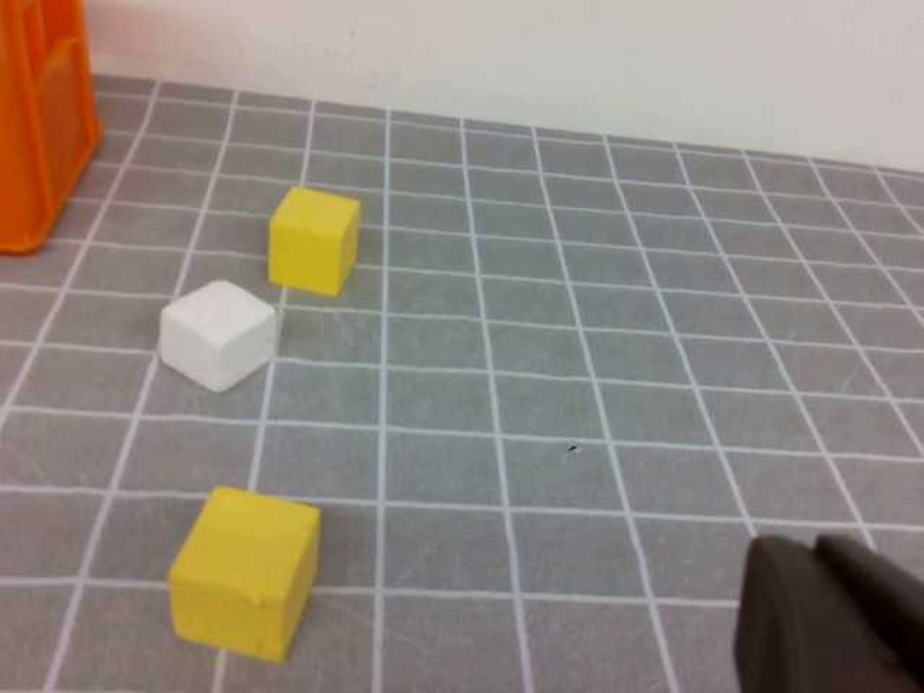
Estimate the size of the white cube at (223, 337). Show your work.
Real size ≈ 4.8 cm
Endpoints: (168, 304), (266, 363)
Size in pixels = √((266 − 168)² + (363 − 304)²) = 114 px
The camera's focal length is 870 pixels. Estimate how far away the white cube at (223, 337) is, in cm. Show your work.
Distance = focal length × real size / size in pixels = 870 × 4.8 / 114 = 36.6 cm
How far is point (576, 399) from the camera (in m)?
0.40
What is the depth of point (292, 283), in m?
0.44
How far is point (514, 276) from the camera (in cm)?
47.4
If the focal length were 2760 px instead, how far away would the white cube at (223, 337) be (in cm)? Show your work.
Distance = focal length × real size / size in pixels = 2760 × 4.8 / 114 = 116.2 cm
